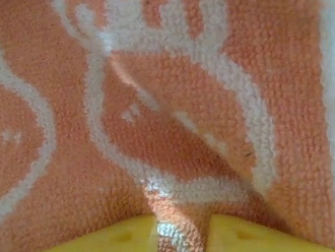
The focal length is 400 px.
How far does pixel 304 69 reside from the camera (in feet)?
0.224

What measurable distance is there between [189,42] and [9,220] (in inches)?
2.34

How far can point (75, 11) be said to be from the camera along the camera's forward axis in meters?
0.081

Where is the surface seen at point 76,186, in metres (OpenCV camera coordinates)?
(-0.020, 0.013, 0.091)

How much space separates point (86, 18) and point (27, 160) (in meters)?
0.036

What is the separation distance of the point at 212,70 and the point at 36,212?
5.3cm

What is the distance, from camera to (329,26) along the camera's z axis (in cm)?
6.5

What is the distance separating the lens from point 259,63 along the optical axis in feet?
0.230

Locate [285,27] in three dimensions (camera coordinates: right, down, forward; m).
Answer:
(0.021, -0.017, 0.067)

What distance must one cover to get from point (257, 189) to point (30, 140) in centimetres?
5.2

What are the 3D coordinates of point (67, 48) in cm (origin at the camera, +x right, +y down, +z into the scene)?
(-2.2, -1.7, 8.6)

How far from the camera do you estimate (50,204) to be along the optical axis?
93 millimetres

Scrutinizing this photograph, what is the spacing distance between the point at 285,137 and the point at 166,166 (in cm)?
2.7

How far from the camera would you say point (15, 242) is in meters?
0.096

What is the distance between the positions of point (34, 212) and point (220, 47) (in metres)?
0.057

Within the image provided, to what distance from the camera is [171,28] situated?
7.3 cm

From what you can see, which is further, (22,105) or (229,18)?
(22,105)

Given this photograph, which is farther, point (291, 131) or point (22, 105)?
point (22, 105)

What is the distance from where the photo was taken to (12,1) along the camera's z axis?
85 mm

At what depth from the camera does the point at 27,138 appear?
0.093 m
